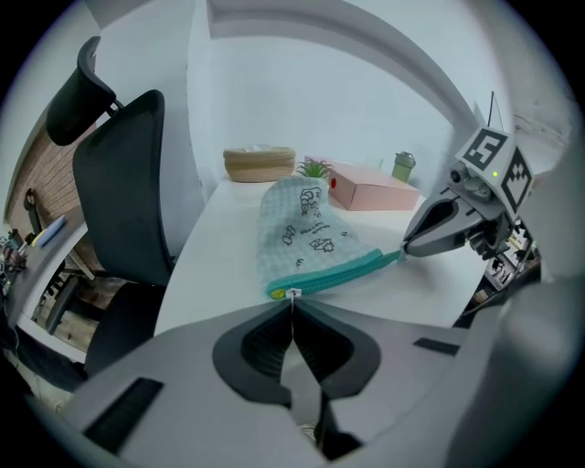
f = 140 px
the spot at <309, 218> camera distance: 17.7 cm.
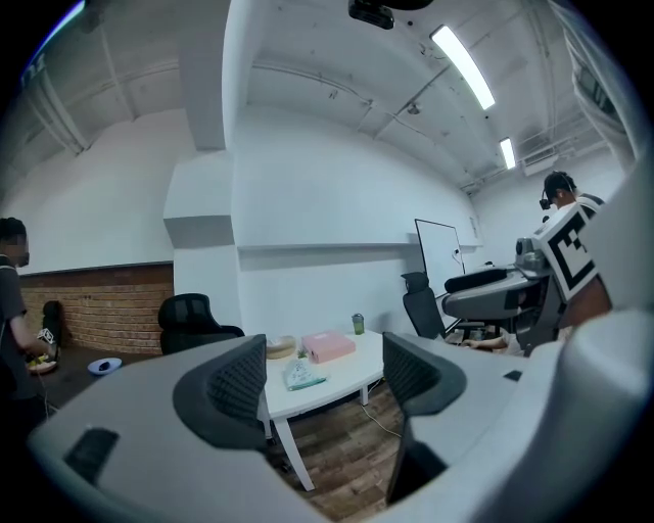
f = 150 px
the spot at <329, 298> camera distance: 127.7 cm.
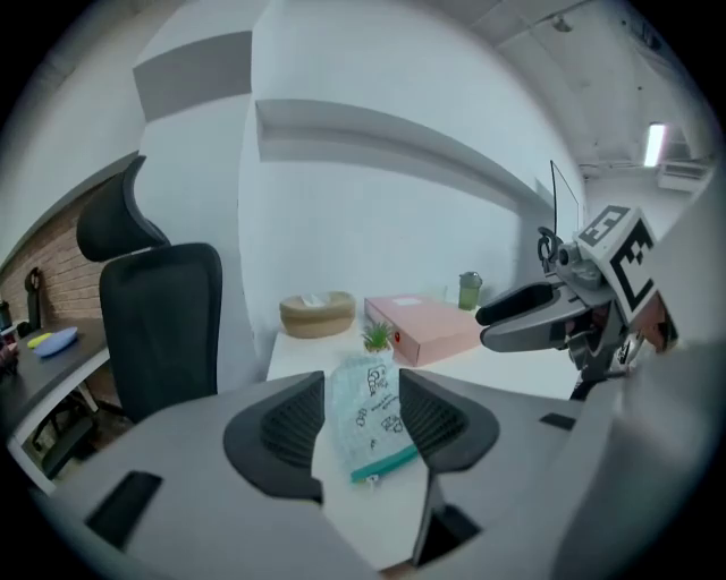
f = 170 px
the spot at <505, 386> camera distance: 23.7 cm.
